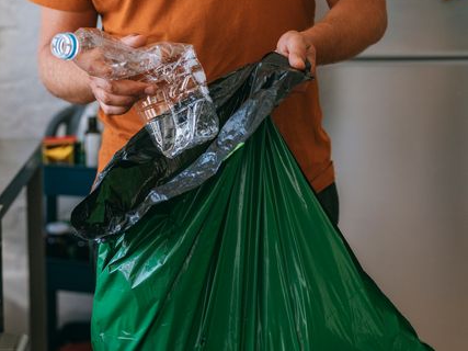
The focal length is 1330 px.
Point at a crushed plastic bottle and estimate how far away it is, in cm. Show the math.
Location: (159, 68)
Edge pixels: (60, 33), (216, 129)
Apparent size = √((216 - 60)² + (129 - 33)²) = 183 px
Actual size ≈ 24.0 cm
Distance = focal length × actual size / apparent size = 1330 × 24.0 / 183 = 174.4 cm
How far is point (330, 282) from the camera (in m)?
1.645
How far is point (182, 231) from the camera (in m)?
1.674
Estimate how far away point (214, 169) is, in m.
1.657
